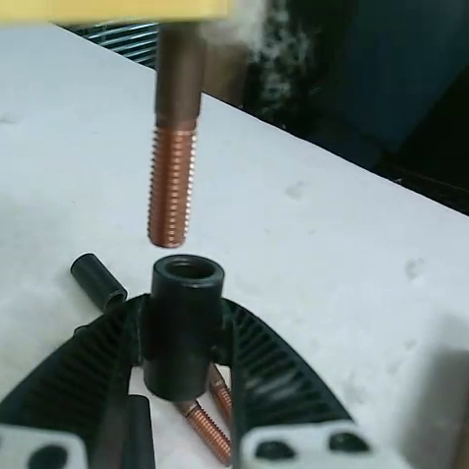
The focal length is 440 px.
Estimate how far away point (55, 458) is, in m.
0.07
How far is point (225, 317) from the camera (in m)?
0.12
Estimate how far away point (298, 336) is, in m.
0.25
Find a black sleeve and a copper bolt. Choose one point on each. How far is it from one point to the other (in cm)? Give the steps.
Black sleeve: at (183, 323), depth ~ 11.4 cm
Copper bolt: at (173, 157), depth ~ 9.7 cm
Offset across the image ~ 4.0 cm
Depth offset = 11.4 - 9.7 = 1.7 cm
Distance = sqrt(offset across the image**2 + depth offset**2) = sqrt(4.0**2 + 1.7**2) = 4.3 cm
